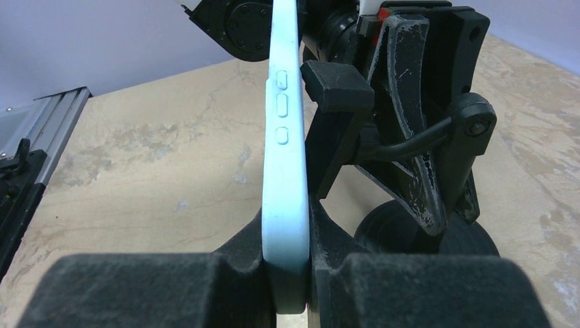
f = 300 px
Prompt: More than 100 centimeters between the camera and the spot at pixel (16,29)?
a) No b) Yes
Response: a

Prompt: More than 22 centimeters between the camera and the spot at pixel (143,115)?
a) Yes b) No
Response: a

Prompt: More than 33 centimeters between the camera and the spot at pixel (97,63)?
a) No b) Yes
Response: b

Prompt: More than 80 centimeters between the camera and the spot at pixel (522,64)?
a) Yes b) No
Response: b

Prompt: More than 30 centimeters between the camera and the spot at pixel (232,31)?
a) Yes b) No
Response: b

Prompt: More than 2 centimeters between the camera and the spot at pixel (417,259)?
a) Yes b) No
Response: a

